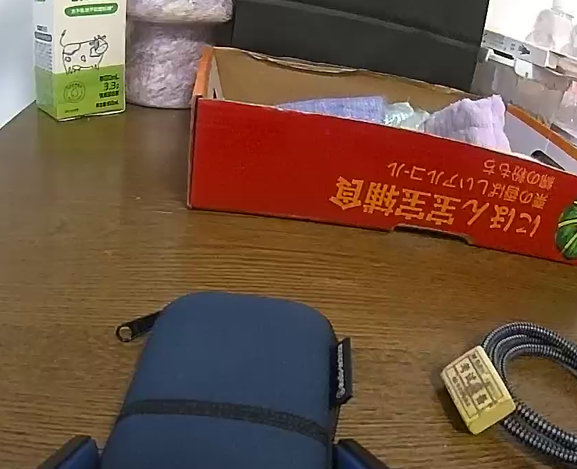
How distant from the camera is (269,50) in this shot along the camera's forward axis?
0.50 m

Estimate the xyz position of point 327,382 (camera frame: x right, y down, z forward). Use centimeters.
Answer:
(1.3, 4.8, 16.5)

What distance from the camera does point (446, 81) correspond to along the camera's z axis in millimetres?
522

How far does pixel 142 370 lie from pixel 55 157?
0.27m

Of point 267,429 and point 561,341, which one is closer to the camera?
point 267,429

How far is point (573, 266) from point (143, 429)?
35.4 cm

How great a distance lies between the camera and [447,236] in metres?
0.35

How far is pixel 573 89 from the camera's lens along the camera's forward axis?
0.61 metres

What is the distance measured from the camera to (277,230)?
1.023 feet

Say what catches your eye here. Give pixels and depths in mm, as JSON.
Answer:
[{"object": "navy pouch", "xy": [231, 407], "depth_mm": 141}]

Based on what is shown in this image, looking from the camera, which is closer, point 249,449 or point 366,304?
point 249,449

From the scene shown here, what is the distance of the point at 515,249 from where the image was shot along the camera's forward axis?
1.151 ft

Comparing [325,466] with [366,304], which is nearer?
[325,466]

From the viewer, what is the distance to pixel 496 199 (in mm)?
329

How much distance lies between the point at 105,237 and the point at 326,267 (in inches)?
4.90

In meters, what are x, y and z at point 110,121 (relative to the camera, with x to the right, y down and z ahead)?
(-0.163, -0.111, 0.460)

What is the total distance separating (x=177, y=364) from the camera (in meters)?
0.16

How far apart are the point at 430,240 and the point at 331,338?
0.17 m
